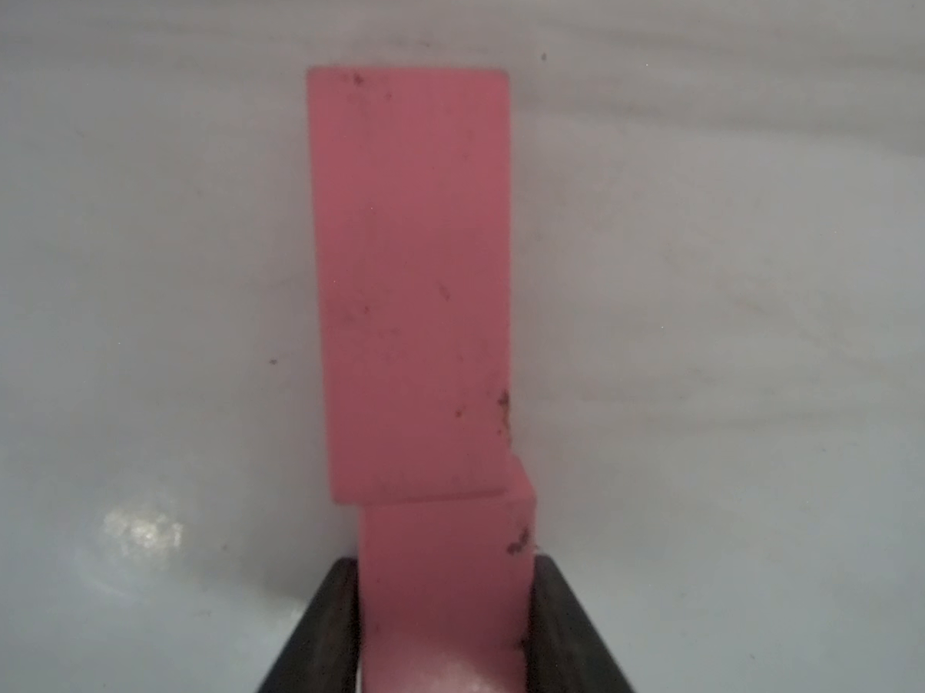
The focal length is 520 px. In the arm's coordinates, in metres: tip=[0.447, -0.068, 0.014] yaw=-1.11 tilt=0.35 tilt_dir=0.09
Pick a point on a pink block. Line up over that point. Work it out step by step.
Pink block: at (443, 565)
Where the gripper would land: (445, 588)
Gap right in the image ≈ -0.002 m
Gap up in the image ≈ 0.014 m
Image right, in the arm's axes = (cos(yaw), sin(yaw)) = (cos(-1.11), sin(-1.11)) = (0.445, -0.896)
Image up, in the arm's axes = (-sin(yaw), cos(yaw)) = (0.896, 0.445)
Move = gap right × image right + gap up × image up = -0.002 × (0.445, -0.896) + 0.014 × (0.896, 0.445) = (0.012, 0.008) m
Goal = tip + move = (0.447, -0.068) + (0.012, 0.008) = (0.459, -0.060) m
Distance to move = √(0.012² + 0.008²) = 0.014 m
Lined up already (within 0.02 m)? 0.014 < 0.02, so yes
